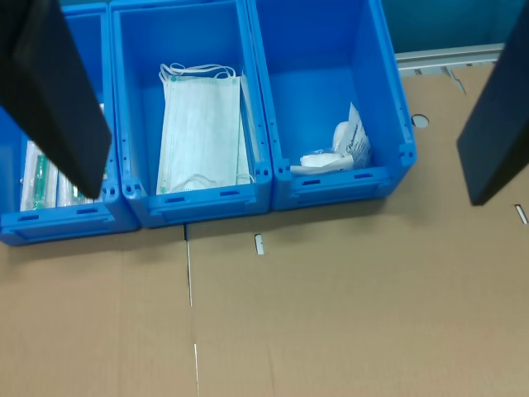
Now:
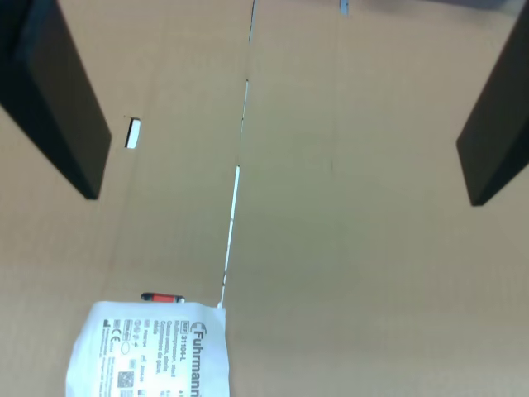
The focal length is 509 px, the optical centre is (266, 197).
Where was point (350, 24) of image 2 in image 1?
[267, 264]
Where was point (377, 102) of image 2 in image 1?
[301, 332]
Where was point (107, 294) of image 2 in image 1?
out of view
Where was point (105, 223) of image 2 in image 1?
out of view
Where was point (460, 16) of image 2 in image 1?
[351, 230]
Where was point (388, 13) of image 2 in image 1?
[294, 245]
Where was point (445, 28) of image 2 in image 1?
[341, 245]
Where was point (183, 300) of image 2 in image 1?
out of view
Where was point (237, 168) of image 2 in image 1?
out of view
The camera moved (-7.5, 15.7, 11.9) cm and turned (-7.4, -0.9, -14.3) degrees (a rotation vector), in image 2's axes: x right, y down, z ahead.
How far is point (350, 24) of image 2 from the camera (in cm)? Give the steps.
Same point in image 1: (267, 264)
Lens distortion: small
Corrected for the turn = (267, 264) rotated by (7.4, 0.9, 14.3) degrees = (267, 198)
Shift in y = 198 - 24 = 174 px
Pixels from centre = 198 - 197 = 1 px
Depth = (focal length · move down - pixels from centre · move ahead) / shift = (509 · 15.7 - 1 · 11.9) / 174 = (7991.3 - 11.9) / 174 = 7979.4 / 174 = 45.9 cm
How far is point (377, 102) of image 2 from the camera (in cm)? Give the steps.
Same point in image 1: (301, 332)
Lens distortion: small
Corrected for the turn = (301, 332) rotated by (7.4, 0.9, 14.3) degrees = (282, 270)
Shift in y = 270 - 102 = 168 px
Pixels from centre = 270 - 197 = 73 px
Depth = (focal length · move down - pixels from centre · move ahead) / shift = (509 · 15.7 - 73 · 11.9) / 168 = (7991.3 - 868.7) / 168 = 7122.6 / 168 = 42.4 cm
